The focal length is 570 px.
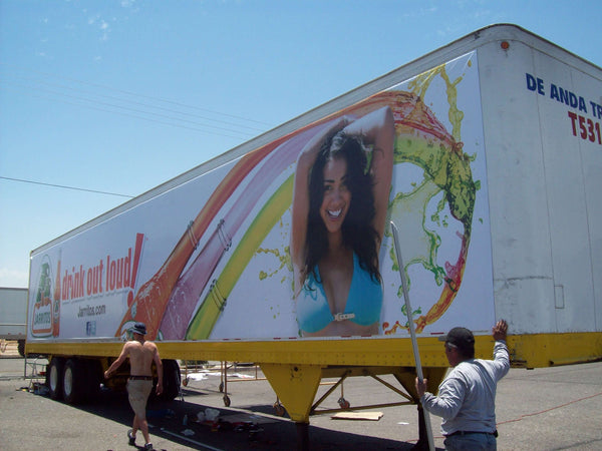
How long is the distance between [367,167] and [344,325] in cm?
151

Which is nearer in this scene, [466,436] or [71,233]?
[466,436]

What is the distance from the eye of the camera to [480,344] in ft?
14.0

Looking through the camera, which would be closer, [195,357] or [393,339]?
[393,339]

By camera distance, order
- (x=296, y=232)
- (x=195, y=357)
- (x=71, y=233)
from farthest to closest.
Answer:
(x=71, y=233), (x=195, y=357), (x=296, y=232)

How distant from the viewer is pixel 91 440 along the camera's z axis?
7.75 meters

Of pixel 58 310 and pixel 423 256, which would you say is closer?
pixel 423 256

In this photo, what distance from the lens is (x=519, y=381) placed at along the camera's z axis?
14.8 meters

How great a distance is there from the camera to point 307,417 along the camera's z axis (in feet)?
18.8

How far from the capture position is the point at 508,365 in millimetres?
3627

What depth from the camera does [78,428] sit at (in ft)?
28.5

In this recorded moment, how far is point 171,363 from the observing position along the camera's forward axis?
11969 mm

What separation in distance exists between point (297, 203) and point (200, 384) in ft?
39.4

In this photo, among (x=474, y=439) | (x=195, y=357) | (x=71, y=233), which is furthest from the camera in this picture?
(x=71, y=233)

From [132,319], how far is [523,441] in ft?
20.4

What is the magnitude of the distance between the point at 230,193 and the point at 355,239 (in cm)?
250

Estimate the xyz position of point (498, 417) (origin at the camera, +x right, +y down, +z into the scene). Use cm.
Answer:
(322, 314, 923)

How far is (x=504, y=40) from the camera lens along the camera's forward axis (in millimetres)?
4457

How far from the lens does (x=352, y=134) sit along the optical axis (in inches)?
221

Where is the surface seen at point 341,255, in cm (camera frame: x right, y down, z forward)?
(40, 29, 552)

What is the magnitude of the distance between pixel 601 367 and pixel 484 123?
16372 mm

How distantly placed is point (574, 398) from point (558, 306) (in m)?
8.47

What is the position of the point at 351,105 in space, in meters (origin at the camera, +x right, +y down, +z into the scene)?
(0.52, -1.22, 5.76)
